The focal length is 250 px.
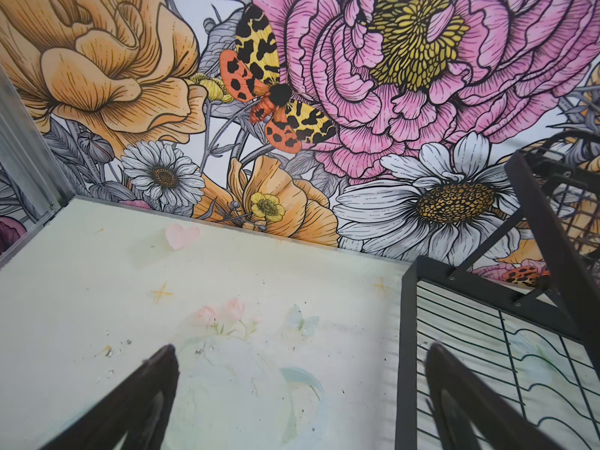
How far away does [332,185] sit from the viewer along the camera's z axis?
37.8 centimetres

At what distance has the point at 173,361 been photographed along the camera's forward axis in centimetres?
9.4

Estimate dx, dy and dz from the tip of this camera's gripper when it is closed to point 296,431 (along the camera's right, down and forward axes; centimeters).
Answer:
(-0.4, 15.8, 18.1)

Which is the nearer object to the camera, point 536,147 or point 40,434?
point 40,434

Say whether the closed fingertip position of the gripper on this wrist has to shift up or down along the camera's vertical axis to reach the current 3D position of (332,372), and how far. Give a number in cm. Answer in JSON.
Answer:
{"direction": "down", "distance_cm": 12.3}

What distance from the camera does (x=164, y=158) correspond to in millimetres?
381

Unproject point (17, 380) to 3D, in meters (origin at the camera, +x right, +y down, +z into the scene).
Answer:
(-0.289, 0.149, 0.266)

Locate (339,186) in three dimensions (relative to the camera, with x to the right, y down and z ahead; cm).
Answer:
(5.9, -5.5, 37.8)

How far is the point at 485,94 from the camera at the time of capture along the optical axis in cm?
27.2

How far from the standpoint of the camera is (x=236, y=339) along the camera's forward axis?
32.6 centimetres

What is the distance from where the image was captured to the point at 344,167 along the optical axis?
35.5cm

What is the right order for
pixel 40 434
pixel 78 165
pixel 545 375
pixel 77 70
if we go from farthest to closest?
pixel 78 165 → pixel 545 375 → pixel 77 70 → pixel 40 434

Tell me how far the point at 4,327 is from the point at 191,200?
253mm

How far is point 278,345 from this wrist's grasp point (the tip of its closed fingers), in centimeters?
25.4

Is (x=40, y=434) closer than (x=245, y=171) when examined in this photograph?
Yes

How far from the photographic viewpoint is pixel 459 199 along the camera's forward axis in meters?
0.369

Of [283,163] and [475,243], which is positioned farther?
[475,243]

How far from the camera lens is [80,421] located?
0.064 m

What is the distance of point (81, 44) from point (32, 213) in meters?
0.293

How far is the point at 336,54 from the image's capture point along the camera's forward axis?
26.3 centimetres

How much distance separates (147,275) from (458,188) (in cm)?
45.5

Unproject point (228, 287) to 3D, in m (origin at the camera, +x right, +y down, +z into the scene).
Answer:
(-0.103, 0.083, 0.367)

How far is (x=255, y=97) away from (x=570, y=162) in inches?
15.81

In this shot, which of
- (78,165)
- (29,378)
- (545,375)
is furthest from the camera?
(78,165)

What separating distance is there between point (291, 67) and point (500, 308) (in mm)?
469

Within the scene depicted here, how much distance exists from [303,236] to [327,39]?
0.289 meters

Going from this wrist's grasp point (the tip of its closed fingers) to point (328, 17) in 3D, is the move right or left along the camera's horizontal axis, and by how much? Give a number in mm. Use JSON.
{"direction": "right", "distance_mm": 28}
